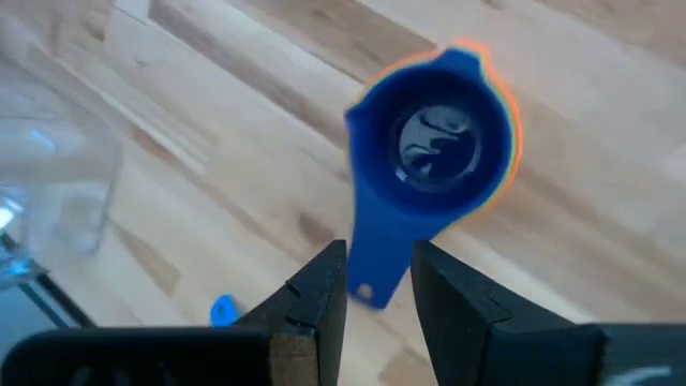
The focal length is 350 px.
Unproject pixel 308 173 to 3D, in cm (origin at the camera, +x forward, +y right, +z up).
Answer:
(25.9, -3.2, 1.7)

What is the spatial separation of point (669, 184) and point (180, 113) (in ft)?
1.113

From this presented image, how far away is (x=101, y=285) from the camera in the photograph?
366 mm

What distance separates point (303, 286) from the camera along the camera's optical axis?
7.2 cm

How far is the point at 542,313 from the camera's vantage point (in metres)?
0.063

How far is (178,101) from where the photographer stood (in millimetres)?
293

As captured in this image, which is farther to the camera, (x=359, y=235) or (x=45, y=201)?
(x=45, y=201)

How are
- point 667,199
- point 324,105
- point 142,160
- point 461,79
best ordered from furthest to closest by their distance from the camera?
point 142,160 > point 324,105 > point 667,199 > point 461,79

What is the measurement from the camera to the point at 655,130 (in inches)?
7.16

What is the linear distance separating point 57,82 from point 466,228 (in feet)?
1.348

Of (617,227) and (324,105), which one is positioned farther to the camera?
(324,105)

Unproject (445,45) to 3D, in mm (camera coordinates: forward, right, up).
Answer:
(213, 58, 92)

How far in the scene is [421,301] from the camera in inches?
3.67

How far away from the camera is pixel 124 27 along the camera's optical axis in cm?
30.3

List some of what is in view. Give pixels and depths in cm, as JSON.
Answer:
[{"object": "purple cup", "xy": [435, 161], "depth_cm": 20.6}]

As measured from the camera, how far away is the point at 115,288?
1.175 feet

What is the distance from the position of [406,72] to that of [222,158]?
18.1 centimetres

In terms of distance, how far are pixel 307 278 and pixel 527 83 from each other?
0.186 m
